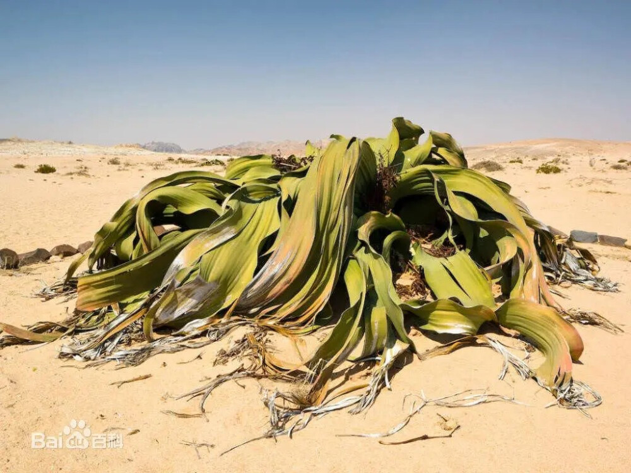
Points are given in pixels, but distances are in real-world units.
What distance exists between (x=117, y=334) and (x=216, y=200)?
3.91 feet

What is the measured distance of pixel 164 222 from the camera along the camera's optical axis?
9.41 ft

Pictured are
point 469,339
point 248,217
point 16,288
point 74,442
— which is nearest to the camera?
point 74,442

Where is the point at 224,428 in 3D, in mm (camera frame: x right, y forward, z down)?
(-353, 1604, 750)

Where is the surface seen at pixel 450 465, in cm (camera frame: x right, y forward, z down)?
(46, 140, 78)

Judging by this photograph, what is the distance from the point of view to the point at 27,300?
110 inches

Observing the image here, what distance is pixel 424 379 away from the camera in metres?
1.83

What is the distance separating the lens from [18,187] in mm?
8492

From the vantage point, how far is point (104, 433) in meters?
1.59

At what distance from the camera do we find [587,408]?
162 cm

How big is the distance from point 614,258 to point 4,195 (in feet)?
29.9

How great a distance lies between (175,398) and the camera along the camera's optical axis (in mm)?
1776

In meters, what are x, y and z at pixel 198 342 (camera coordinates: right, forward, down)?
(-0.60, 2.12, 0.55)

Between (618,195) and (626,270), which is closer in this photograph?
(626,270)

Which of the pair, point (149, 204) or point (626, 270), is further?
point (626, 270)

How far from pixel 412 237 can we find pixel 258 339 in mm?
1397

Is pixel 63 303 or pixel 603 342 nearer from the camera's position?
pixel 603 342

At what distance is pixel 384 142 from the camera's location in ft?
10.5

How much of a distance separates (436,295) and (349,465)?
45.1 inches

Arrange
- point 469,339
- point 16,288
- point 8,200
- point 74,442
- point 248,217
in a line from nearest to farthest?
1. point 74,442
2. point 469,339
3. point 248,217
4. point 16,288
5. point 8,200

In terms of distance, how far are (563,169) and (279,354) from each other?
13.7m

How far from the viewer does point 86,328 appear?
89.9 inches

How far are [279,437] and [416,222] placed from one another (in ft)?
6.44
